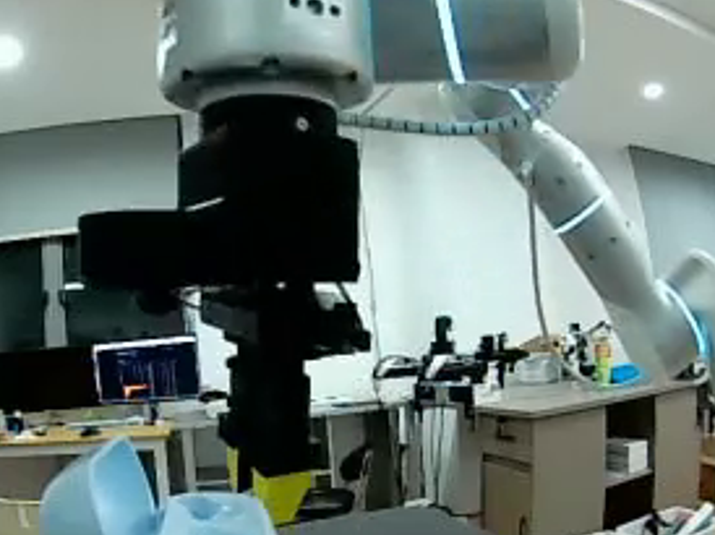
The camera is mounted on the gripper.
Q: Camera distance of the spot at (377, 484) in m?
A: Close to 2.70 m.
Q: Of the spot at (257, 301) and the spot at (473, 473), which has the smaller depth?
A: The spot at (257, 301), I think.
Q: distance from camera to the spot at (457, 434) in m?
A: It's 2.25 m away.
Q: Looking at this photo, what's the depth of the spot at (476, 178) in m?
A: Looks like 3.45 m.
Q: Which is closer to where the photo was taken from, the spot at (661, 199) or the spot at (48, 14)?
A: Going with the spot at (48, 14).
Q: Distance, the spot at (473, 473) to the spot at (661, 199) in m?
A: 3.16 m
